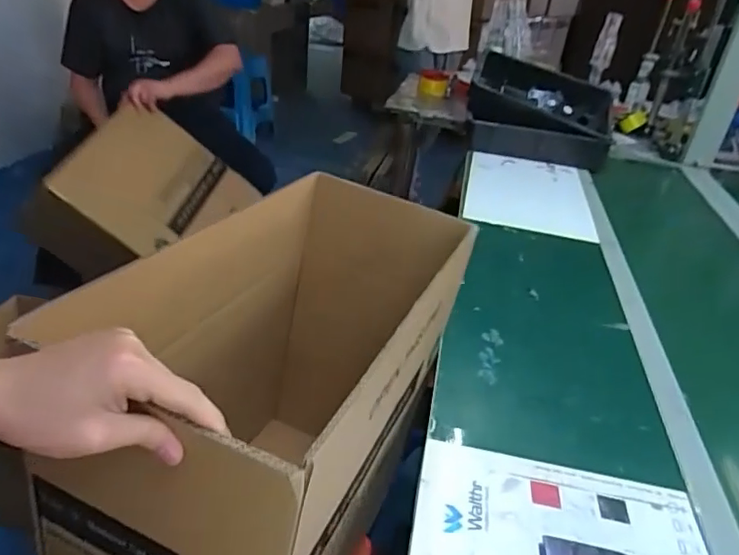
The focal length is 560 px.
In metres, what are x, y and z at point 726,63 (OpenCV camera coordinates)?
(1.008, -0.605, 1.576)

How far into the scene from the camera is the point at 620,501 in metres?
0.609

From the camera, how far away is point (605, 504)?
0.603m

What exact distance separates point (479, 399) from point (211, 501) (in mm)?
398

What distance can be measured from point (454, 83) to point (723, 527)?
176.4cm

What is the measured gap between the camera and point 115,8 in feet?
6.014

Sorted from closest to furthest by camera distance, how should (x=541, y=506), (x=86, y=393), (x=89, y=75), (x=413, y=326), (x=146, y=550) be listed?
(x=86, y=393), (x=146, y=550), (x=413, y=326), (x=541, y=506), (x=89, y=75)

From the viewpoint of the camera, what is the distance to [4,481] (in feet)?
4.262

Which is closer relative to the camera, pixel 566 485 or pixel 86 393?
pixel 86 393

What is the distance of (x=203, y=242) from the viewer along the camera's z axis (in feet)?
2.128

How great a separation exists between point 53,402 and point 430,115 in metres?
1.661

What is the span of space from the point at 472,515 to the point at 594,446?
0.641ft

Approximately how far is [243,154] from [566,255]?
113.6 cm

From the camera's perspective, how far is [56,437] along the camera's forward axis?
31.6cm

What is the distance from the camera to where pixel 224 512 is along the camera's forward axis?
1.415 ft

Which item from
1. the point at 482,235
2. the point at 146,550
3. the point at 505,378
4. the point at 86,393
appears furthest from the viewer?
the point at 482,235

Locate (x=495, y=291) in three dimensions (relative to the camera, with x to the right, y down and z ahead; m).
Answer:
(0.216, 0.024, 0.954)

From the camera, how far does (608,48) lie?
194.9 cm

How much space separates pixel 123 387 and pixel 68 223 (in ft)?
4.122

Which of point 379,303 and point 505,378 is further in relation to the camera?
point 505,378

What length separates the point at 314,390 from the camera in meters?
0.702

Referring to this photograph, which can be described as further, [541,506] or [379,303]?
[379,303]

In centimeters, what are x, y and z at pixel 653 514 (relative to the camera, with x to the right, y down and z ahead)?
(30.5, 25.5, 59.9)
